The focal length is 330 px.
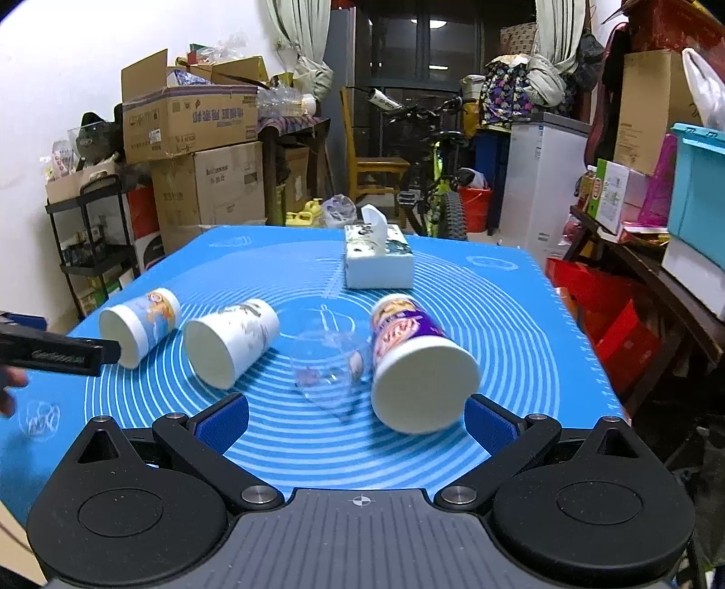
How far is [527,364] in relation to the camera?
1.073 feet

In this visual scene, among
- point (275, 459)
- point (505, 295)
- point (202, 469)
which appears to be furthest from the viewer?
point (505, 295)

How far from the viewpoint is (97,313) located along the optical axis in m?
0.397

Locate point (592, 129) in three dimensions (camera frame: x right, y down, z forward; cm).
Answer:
(88.5, -72.1, 91.7)

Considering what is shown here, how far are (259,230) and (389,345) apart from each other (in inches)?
21.05

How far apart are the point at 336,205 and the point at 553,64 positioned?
62.71 inches

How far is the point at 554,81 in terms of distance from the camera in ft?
4.258

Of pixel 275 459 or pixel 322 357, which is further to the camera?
pixel 322 357

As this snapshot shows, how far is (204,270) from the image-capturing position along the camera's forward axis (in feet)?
1.682

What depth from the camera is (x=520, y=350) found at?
34.8 cm

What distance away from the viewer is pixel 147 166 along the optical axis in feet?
3.307

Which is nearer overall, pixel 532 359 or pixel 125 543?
pixel 125 543

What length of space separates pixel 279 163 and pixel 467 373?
1458 millimetres

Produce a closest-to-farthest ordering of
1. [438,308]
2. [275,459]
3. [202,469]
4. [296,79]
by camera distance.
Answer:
[202,469], [275,459], [438,308], [296,79]

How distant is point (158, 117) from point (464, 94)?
2607 millimetres

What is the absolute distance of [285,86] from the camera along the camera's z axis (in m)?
1.158

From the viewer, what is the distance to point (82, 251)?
0.933 metres

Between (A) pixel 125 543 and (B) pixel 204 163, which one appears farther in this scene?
(B) pixel 204 163

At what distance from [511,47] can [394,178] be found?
143.3 cm

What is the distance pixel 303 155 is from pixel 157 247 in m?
0.935

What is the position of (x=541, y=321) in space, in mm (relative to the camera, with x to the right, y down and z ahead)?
(235, 4, 398)

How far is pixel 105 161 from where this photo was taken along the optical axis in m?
0.823

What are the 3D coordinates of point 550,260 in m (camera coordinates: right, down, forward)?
(0.664, -0.204, 1.044)
